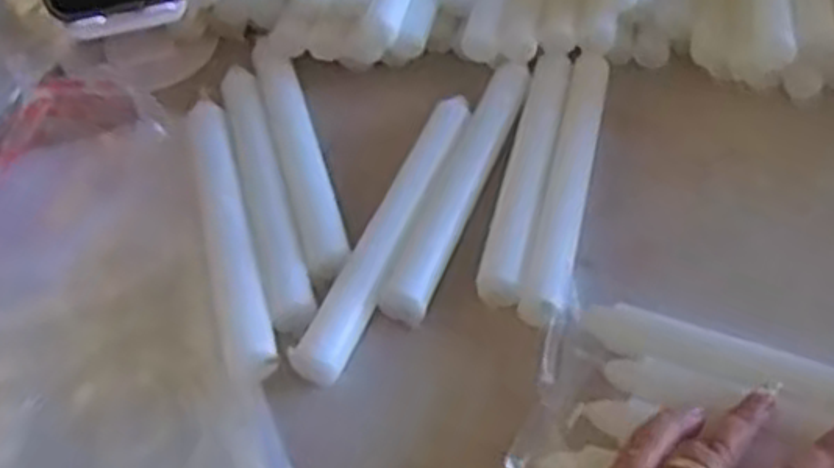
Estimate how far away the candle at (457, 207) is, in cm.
54.5
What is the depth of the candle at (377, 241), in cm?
52.1
